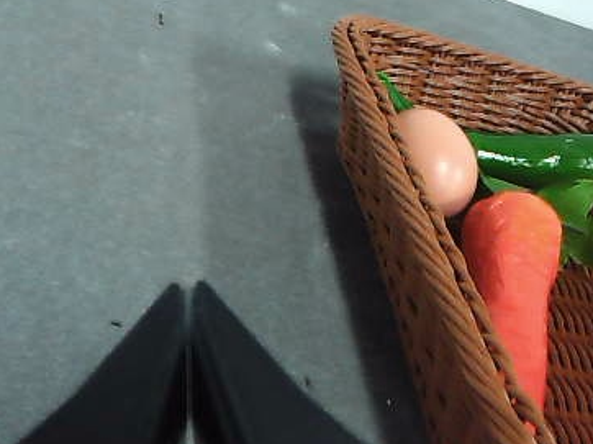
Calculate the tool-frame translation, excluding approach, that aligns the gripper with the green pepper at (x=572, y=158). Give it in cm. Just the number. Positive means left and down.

-19.9, 8.2

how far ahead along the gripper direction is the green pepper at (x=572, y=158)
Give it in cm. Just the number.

25.5

